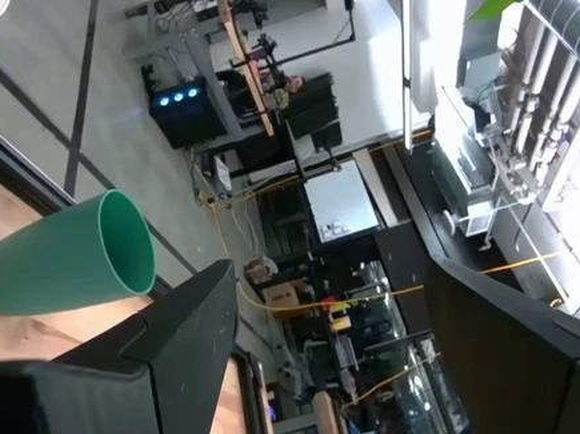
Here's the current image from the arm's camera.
| the cup lateral side | left |
| the cup distance from viewpoint | 0.280m |
